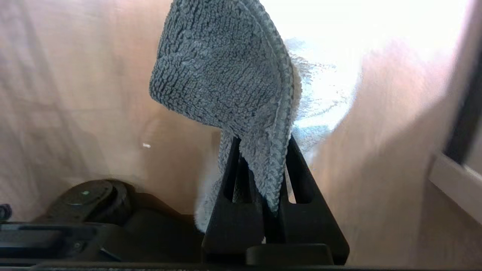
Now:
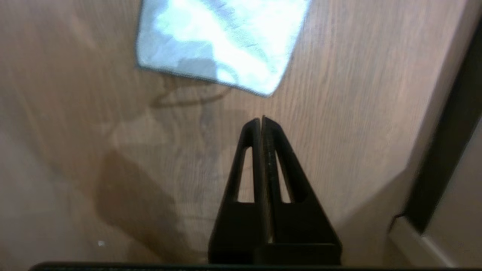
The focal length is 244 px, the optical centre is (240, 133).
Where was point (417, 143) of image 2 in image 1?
[458, 65]
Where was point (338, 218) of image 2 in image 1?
[370, 150]
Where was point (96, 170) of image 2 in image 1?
[151, 68]
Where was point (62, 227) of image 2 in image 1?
[119, 125]
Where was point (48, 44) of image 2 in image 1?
out of view
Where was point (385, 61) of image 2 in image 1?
out of view
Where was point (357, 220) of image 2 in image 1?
[390, 156]
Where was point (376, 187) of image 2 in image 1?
[412, 115]
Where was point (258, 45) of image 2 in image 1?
out of view
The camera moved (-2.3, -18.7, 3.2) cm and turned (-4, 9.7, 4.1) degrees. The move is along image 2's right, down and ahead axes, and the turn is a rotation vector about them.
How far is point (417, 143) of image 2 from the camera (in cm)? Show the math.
In image 1: (458, 65)
Lens distortion: too large to triangulate
Depth by eye ≈ 41.9 cm
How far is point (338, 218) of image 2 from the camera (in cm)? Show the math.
In image 1: (370, 150)
Lens distortion: small
With the camera's turn undone = (370, 150) rotated by (4, -9.7, -4.1) degrees = (321, 125)
Disparity in y = 125 − 218 = -93 px
Pixels from centre = 125 − 133 = -8 px
Depth = (focal length × move down − pixels from centre × move ahead) / disparity = (244 × (-18.7) − (-8) × 3.2) / (-93) = (-4562.8 − (-25.6)) / (-93) = -4537.2 / (-93) = 48.8 cm
